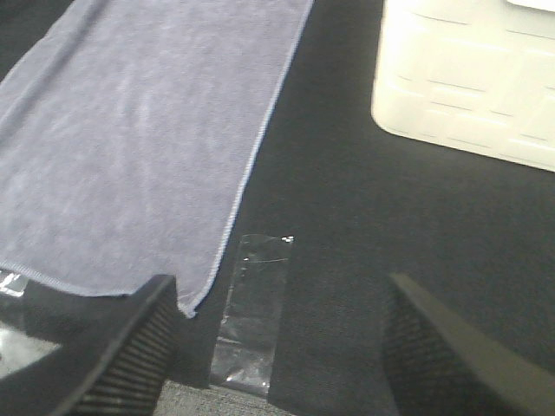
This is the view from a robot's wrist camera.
more distant of pixel (270, 289) / pixel (336, 167): Pixel (336, 167).
pixel (514, 227) camera distance: 37.5 cm.
camera range to pixel (205, 230): 37.8 cm.
depth reading for pixel (305, 265): 35.9 cm.
distance from camera to pixel (65, 185): 40.6 cm.
